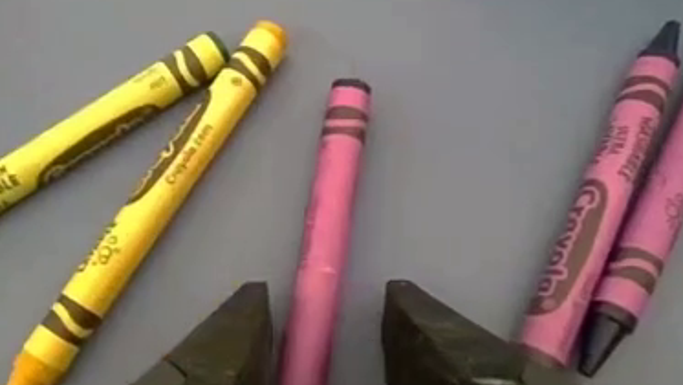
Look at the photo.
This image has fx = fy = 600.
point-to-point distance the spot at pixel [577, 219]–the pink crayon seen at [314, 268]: 4.6 cm
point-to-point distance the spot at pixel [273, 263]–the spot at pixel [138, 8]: 6.3 cm
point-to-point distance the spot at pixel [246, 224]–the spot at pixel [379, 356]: 3.3 cm
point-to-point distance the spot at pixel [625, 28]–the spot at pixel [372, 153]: 5.9 cm
